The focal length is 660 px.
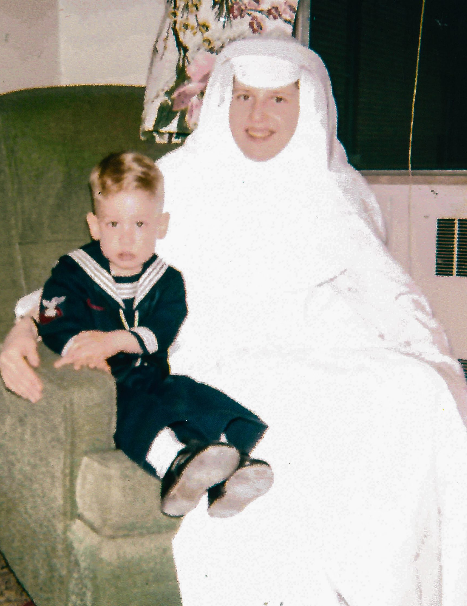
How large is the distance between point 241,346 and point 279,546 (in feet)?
1.47

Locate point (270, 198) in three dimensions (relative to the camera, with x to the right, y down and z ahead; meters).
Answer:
(0.09, -0.25, 1.60)

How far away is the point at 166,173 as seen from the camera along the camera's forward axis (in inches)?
65.4

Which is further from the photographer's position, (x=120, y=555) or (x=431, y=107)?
(x=431, y=107)

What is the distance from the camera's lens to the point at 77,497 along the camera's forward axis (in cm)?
130

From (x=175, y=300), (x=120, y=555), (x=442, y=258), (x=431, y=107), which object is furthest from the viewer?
(x=431, y=107)

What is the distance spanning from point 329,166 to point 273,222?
0.20 metres

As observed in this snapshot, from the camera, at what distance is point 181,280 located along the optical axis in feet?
5.03

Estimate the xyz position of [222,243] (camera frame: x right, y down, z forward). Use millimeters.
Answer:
(-26, -144, 1597)

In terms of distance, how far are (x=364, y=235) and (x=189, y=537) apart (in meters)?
0.78

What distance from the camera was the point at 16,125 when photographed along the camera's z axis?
170cm

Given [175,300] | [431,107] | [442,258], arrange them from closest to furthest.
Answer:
[175,300], [442,258], [431,107]

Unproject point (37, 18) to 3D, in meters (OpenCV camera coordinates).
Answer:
(-0.70, -1.02, 2.35)

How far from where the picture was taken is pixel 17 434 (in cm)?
147

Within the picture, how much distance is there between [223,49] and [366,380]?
3.02 feet

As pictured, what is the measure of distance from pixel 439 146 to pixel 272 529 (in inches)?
312

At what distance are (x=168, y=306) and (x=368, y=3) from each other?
6027 mm

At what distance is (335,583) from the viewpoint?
1.28 metres

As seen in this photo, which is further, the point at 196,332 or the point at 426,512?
the point at 196,332

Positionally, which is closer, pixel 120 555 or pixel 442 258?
pixel 120 555

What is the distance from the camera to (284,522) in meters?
1.31

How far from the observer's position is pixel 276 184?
1602 millimetres

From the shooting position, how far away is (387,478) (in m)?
1.26
